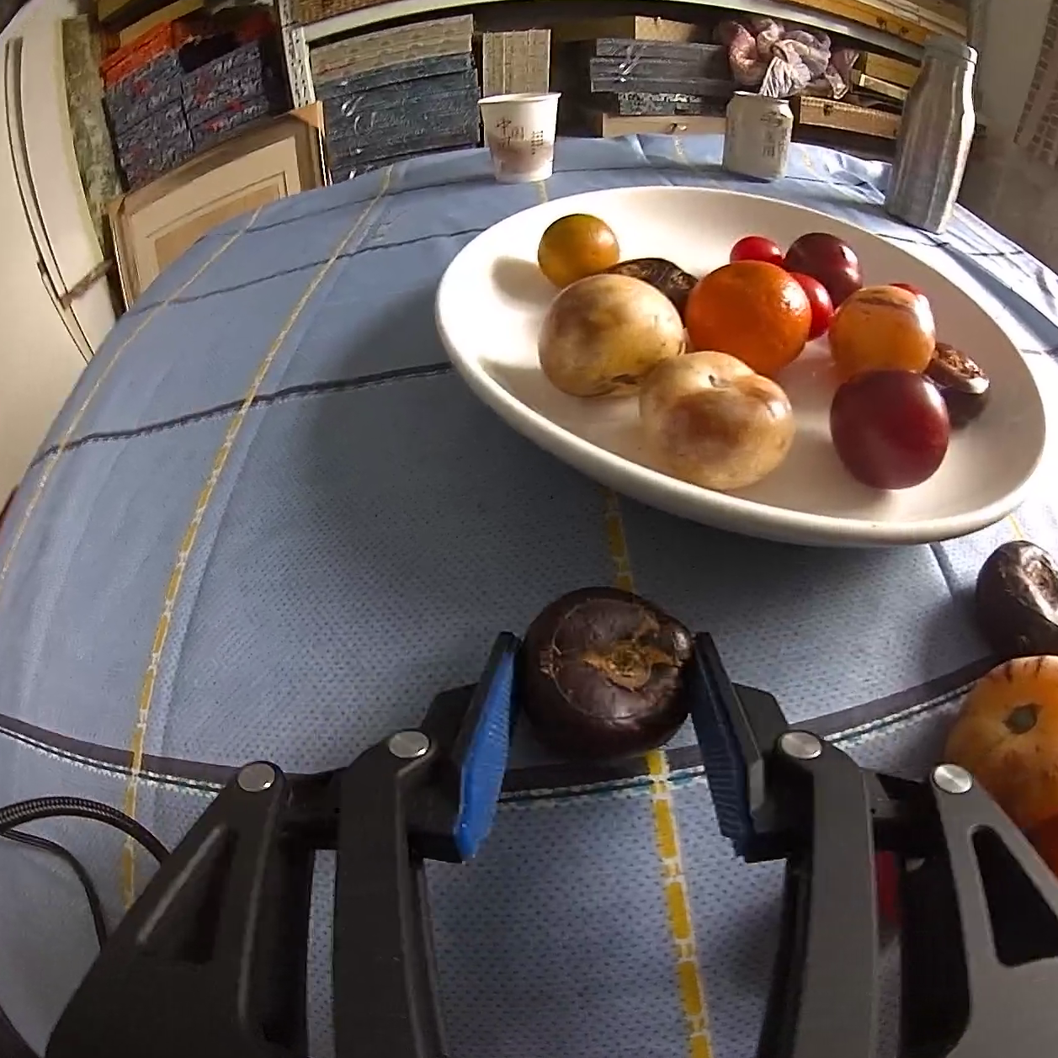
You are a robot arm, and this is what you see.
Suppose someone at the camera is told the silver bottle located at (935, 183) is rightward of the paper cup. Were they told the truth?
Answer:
yes
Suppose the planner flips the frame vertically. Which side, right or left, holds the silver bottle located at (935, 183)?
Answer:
right
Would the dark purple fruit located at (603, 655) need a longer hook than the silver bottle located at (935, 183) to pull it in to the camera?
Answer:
no
